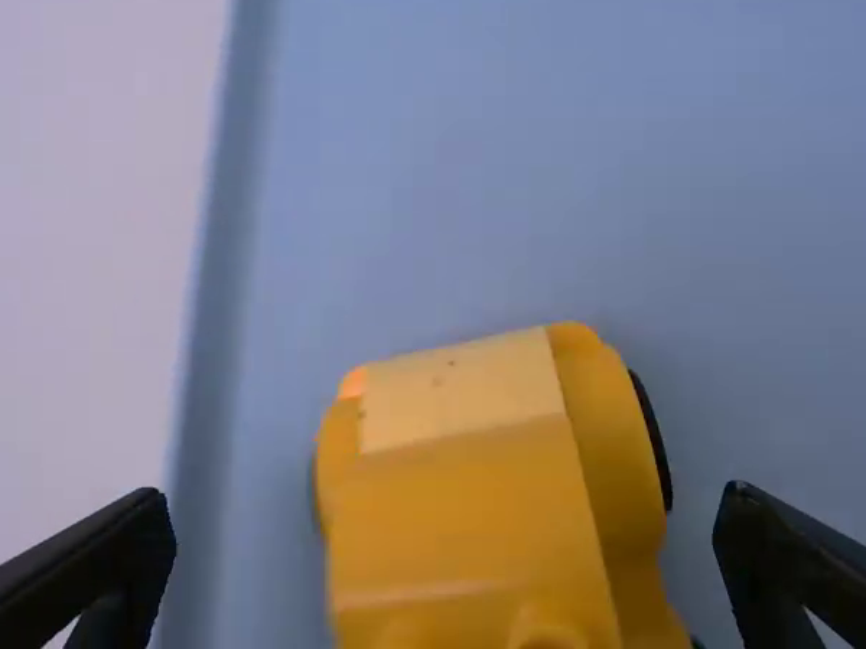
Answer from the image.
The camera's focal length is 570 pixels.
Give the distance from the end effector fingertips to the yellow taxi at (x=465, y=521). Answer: Around 1.9 cm to the yellow taxi at (x=465, y=521).
